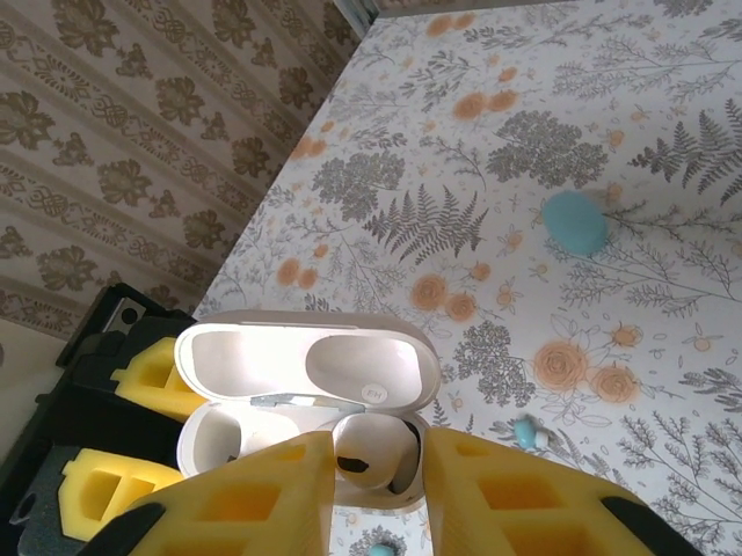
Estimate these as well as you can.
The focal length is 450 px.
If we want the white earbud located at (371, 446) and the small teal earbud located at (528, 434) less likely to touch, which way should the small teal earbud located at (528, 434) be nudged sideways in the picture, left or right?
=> right
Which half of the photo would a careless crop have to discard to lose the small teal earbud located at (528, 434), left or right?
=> right
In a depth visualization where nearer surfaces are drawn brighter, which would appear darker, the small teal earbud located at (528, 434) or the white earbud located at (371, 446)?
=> the small teal earbud
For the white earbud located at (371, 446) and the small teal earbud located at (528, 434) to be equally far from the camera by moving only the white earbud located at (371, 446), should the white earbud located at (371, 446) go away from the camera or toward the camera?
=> away from the camera
